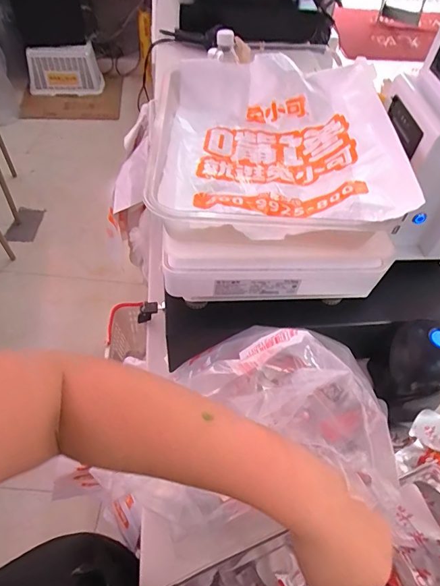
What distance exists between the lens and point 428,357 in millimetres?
452

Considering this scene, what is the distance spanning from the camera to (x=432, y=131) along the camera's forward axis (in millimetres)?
436

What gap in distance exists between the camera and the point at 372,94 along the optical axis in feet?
1.647

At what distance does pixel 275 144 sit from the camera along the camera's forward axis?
542 millimetres

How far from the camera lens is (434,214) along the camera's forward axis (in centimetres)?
52.4

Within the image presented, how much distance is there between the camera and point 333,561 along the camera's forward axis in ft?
0.848

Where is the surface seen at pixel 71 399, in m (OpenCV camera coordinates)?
(-0.098, 0.070, 0.262)

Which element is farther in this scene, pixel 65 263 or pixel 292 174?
pixel 65 263

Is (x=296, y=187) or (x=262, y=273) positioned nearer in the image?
(x=262, y=273)

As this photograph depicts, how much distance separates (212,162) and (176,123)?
0.267 feet

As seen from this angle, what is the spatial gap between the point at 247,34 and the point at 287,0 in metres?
0.137

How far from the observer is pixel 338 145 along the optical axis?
495 millimetres

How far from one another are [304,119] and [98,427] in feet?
1.614

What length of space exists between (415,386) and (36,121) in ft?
8.068

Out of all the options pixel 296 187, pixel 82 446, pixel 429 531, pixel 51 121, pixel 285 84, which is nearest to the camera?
pixel 82 446

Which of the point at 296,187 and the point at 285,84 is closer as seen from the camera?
the point at 296,187

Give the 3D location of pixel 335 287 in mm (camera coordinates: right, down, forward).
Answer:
(137, -6, 471)

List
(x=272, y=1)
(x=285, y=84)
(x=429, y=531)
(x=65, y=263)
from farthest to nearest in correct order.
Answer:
(x=65, y=263) → (x=272, y=1) → (x=285, y=84) → (x=429, y=531)

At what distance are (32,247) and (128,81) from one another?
1.162m

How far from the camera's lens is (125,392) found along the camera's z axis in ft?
0.906

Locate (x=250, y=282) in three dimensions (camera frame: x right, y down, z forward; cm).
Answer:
(3.5, -1.1, 44.4)

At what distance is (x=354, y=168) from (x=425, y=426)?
33.5 centimetres

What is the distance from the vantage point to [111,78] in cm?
216.8
